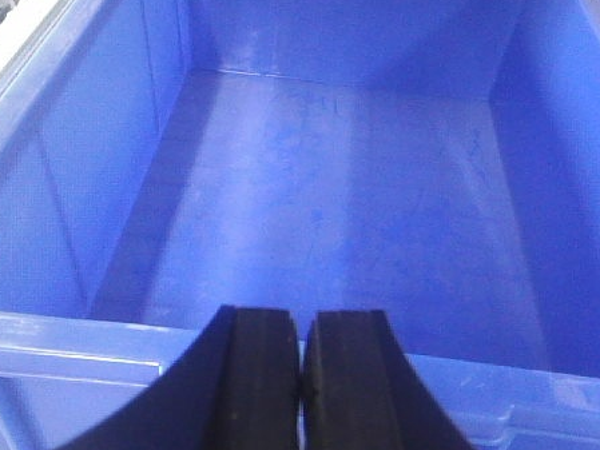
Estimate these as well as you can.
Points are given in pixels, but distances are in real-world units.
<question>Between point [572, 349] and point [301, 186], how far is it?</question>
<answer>24.0 cm</answer>
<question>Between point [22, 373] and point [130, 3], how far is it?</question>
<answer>30.9 cm</answer>
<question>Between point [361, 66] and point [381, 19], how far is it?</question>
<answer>5.2 cm</answer>
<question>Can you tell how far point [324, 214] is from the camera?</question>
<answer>53.1 cm</answer>
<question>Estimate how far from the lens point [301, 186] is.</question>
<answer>55.3 cm</answer>
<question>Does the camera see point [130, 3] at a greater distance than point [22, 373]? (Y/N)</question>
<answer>Y</answer>
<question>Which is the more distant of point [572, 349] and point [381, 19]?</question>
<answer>point [381, 19]</answer>
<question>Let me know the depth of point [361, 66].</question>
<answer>64.8 cm</answer>
